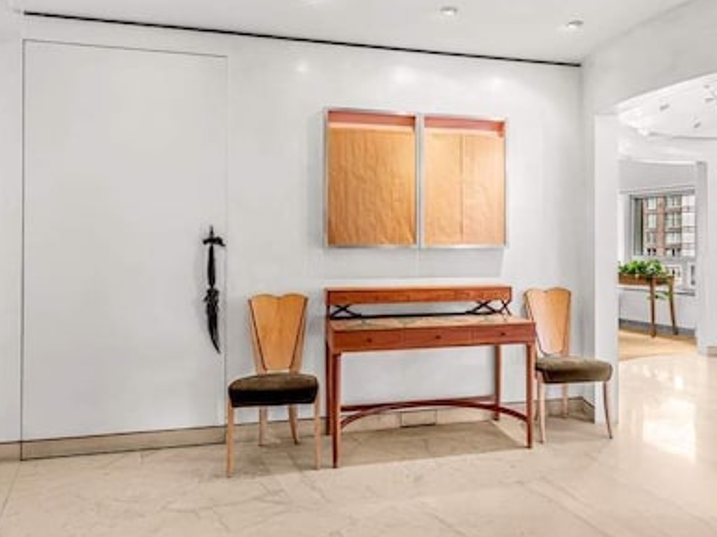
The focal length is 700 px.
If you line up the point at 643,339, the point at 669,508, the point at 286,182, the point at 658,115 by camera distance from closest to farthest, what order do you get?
the point at 669,508
the point at 286,182
the point at 658,115
the point at 643,339

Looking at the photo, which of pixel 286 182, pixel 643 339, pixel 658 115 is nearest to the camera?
pixel 286 182

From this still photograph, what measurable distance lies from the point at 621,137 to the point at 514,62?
9.51 feet

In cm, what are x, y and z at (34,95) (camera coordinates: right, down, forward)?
(-195, -106, 456)

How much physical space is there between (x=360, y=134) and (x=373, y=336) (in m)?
1.47

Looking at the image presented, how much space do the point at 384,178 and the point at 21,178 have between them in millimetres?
2237

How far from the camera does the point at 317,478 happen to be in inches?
159

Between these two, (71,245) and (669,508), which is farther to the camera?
(71,245)

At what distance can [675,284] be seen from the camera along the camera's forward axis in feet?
32.9

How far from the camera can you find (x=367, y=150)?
489cm

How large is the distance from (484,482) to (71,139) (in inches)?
128

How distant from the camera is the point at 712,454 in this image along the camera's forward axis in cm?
417

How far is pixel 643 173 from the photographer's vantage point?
10.4 meters

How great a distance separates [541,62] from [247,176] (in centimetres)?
236

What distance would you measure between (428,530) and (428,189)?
8.15 feet

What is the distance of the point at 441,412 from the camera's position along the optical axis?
5.14 metres

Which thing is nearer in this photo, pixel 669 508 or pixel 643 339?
pixel 669 508

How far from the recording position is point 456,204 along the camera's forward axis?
5005 mm

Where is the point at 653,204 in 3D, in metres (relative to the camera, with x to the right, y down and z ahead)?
(4.69, -1.02, 10.71)

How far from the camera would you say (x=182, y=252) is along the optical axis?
474 cm

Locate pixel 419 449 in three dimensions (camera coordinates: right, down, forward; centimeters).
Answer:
(40, 116, 454)

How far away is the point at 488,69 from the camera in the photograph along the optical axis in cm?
512

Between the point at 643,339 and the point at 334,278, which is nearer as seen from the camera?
the point at 334,278
